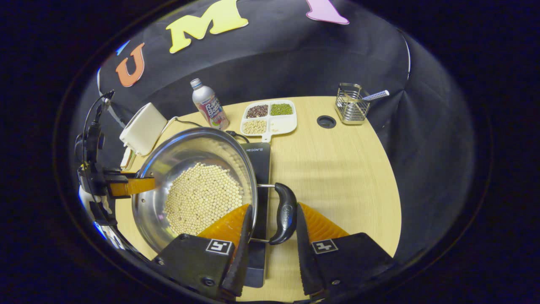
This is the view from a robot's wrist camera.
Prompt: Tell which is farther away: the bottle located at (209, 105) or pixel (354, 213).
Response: That's the bottle located at (209, 105).

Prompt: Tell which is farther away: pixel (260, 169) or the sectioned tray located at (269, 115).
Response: That's the sectioned tray located at (269, 115).

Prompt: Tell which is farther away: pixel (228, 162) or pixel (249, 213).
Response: That's pixel (228, 162).

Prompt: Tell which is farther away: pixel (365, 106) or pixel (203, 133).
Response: That's pixel (365, 106).

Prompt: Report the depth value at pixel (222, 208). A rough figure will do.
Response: About 18cm from the camera.

